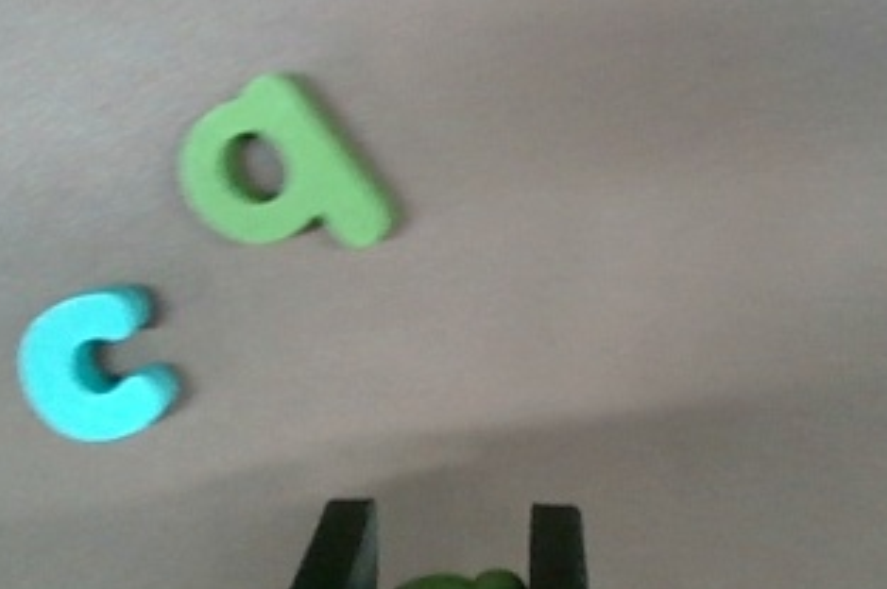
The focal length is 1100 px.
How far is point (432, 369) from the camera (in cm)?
18.8
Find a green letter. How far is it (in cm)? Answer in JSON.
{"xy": [330, 188], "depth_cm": 17.7}
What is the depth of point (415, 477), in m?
0.190
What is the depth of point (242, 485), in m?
0.190
